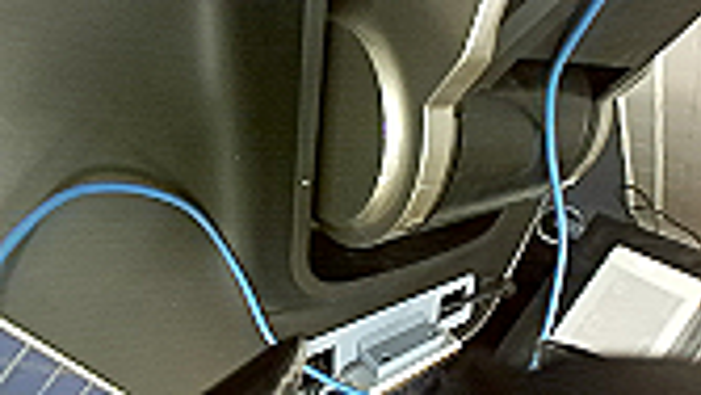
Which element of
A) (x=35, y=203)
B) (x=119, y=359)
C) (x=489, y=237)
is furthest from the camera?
(x=489, y=237)

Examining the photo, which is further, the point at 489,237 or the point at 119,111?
the point at 489,237

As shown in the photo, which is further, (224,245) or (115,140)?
(224,245)

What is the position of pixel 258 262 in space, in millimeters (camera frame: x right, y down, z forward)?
(-54, 38, 218)

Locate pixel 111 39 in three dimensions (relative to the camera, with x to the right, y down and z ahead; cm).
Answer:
(-9.8, -6.5, 15.5)

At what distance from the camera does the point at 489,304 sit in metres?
0.400

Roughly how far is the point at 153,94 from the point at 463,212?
6.21 inches

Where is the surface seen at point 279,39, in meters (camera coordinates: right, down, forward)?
(-0.032, -0.071, 0.170)

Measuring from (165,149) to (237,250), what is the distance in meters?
0.067

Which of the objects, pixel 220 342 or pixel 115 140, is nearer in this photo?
pixel 115 140

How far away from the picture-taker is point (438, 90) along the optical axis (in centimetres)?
13.9

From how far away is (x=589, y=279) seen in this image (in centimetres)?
102.4

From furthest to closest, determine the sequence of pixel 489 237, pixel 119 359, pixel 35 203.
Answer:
pixel 489 237 > pixel 119 359 > pixel 35 203

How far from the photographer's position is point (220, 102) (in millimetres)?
186

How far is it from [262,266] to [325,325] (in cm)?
7.9

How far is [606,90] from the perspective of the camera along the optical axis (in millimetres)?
212

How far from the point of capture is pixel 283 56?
0.172 m

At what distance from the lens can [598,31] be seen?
0.503ft

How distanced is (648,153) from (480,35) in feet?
5.327

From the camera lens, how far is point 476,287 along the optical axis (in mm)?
382

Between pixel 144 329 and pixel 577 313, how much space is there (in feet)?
3.621

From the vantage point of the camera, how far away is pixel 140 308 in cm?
19.0

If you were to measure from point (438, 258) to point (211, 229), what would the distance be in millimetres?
170
